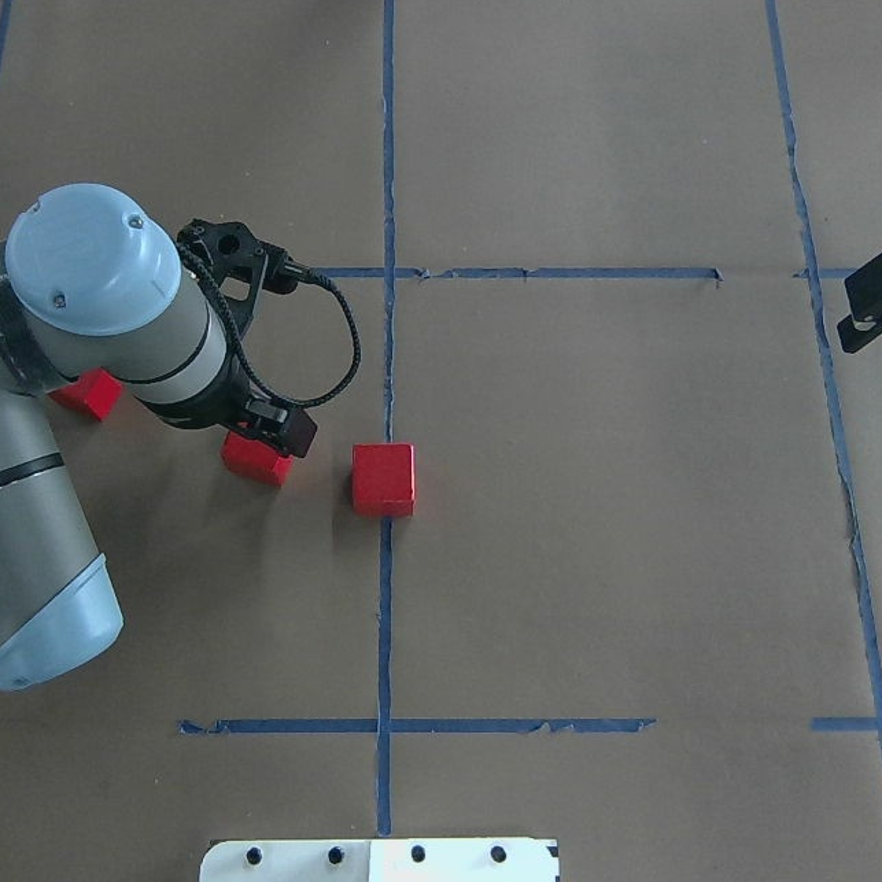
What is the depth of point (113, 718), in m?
0.758
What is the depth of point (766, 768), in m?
0.749
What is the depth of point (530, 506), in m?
0.820
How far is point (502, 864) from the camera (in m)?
0.710
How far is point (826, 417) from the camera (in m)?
0.852
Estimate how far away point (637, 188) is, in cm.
93.3
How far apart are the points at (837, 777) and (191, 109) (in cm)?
83.2
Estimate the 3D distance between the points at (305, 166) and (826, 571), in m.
0.597
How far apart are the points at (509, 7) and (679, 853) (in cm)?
81.3
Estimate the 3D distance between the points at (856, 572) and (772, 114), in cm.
46.2
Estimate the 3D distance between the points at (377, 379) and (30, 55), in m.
0.501
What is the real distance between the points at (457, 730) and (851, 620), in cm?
33.6
